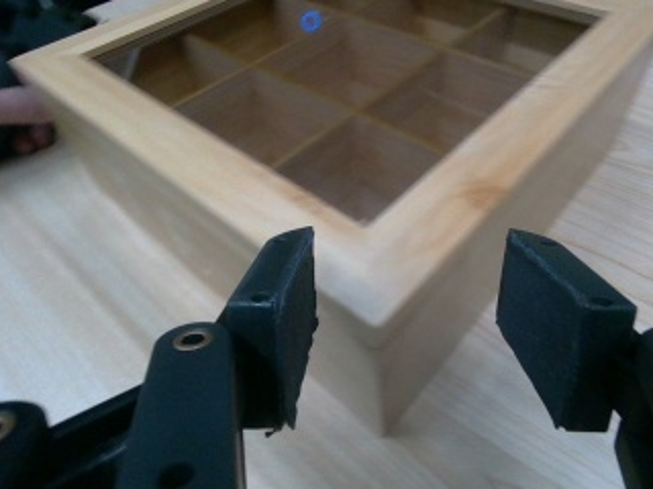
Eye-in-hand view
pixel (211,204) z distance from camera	14.2 centimetres
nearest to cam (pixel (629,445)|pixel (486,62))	Pixel (629,445)
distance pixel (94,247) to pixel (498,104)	23.2 centimetres
